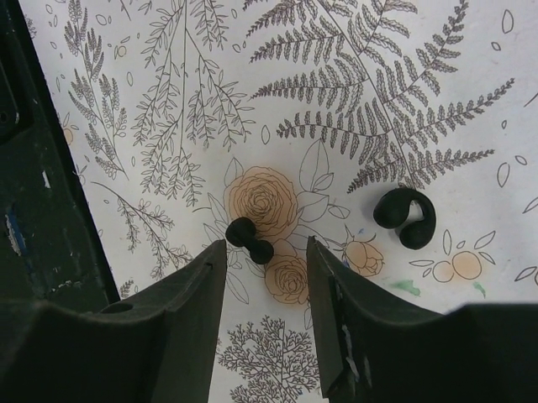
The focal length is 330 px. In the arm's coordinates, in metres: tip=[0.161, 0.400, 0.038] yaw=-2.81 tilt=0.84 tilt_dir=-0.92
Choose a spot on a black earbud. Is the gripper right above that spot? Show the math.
Black earbud: pixel (391, 211)
Going straight down, the gripper lands at: (281, 238)
Offset right in the picture ≈ 0.054 m
Offset up in the picture ≈ 0.017 m
Picture right, in the arm's axes = (cos(yaw), sin(yaw)) = (cos(-2.81), sin(-2.81)) = (-0.946, -0.326)
Picture up, in the arm's axes = (-sin(yaw), cos(yaw)) = (0.326, -0.946)
Move = offset right · picture right + offset up · picture up = 0.054 · (-0.946, -0.326) + 0.017 · (0.326, -0.946) = (-0.046, -0.034) m
Goal = tip + move = (0.161, 0.400) + (-0.046, -0.034) = (0.115, 0.366) m
Distance to move = √((-0.046)² + (-0.034)²) = 0.057 m
Lined up (within 0.02 m)? 0.057 ≥ 0.02, so no
